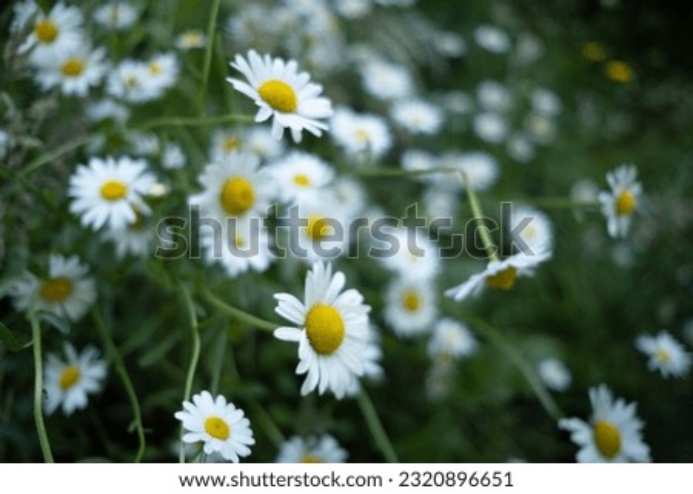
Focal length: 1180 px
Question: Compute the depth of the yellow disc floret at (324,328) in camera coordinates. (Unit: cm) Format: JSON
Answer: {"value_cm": 35.9}

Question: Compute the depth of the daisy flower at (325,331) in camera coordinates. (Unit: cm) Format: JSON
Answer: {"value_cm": 35.9}

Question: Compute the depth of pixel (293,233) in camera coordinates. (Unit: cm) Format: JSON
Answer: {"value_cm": 45.8}

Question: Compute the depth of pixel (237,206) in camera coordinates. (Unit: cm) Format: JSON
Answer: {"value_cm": 40.5}

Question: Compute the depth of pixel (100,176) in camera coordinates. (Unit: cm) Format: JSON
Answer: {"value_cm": 41.0}

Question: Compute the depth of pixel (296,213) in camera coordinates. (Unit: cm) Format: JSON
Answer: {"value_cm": 45.6}

